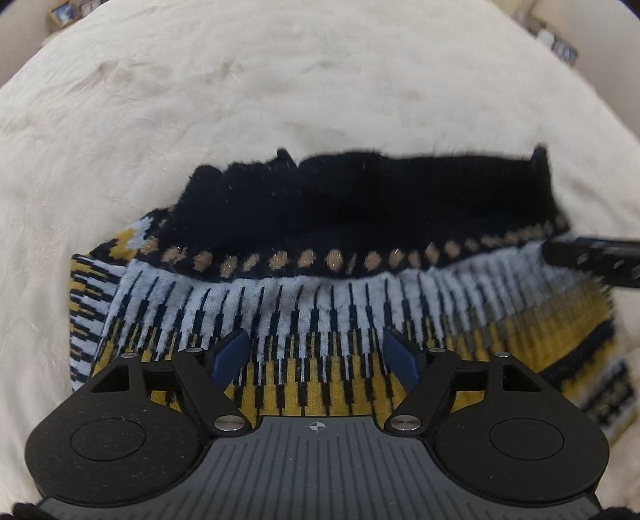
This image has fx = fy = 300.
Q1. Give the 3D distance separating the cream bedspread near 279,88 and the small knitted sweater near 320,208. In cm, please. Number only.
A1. 15.3

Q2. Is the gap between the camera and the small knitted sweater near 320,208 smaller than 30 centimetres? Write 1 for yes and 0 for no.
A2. 1

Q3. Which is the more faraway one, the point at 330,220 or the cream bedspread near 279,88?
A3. cream bedspread near 279,88

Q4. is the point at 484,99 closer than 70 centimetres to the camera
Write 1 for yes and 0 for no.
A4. 1

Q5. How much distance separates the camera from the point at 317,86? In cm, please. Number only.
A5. 25.3

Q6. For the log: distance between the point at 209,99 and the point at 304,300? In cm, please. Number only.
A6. 20.8

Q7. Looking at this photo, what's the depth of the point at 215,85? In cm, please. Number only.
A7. 24.3

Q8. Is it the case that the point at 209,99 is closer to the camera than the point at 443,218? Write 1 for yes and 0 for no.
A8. 0

